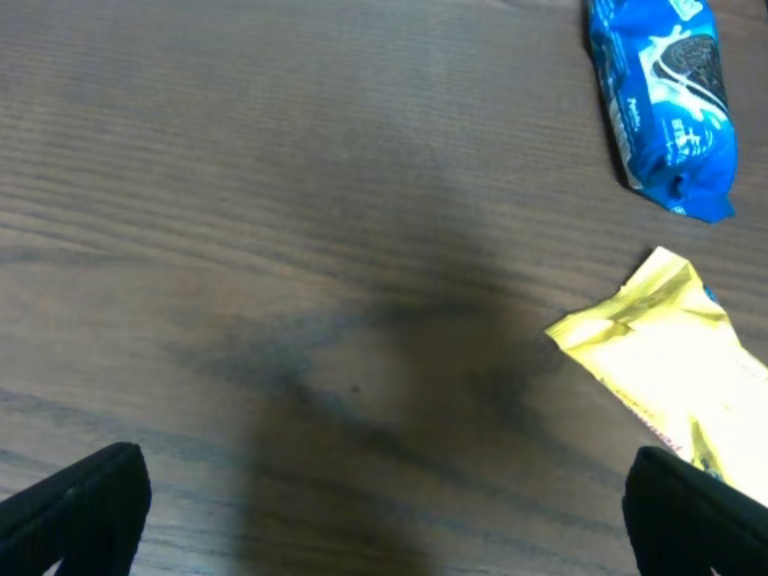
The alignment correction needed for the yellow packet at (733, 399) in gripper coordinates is 118 millimeters to the right and 37 millimeters down.
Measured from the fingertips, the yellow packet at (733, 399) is 141 millimeters away.
